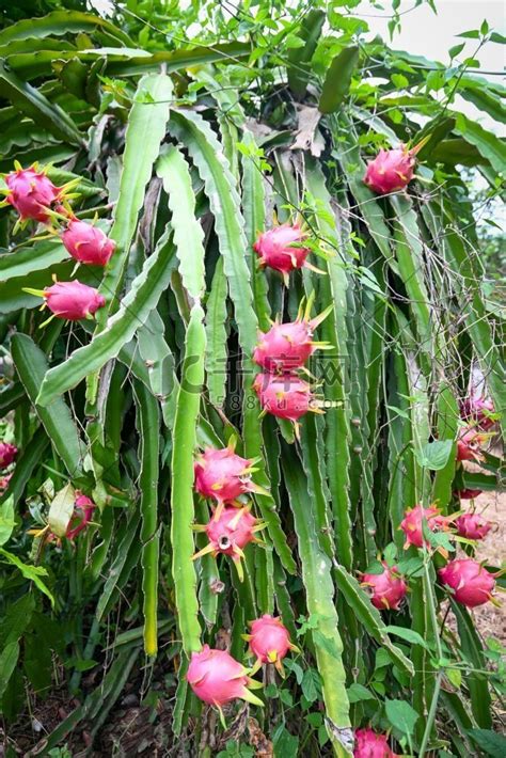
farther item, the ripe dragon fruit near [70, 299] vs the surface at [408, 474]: surface at [408, 474]
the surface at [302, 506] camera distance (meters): 1.6
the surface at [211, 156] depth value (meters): 1.6
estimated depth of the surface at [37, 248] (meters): 1.6
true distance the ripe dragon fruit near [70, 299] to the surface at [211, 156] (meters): 0.4
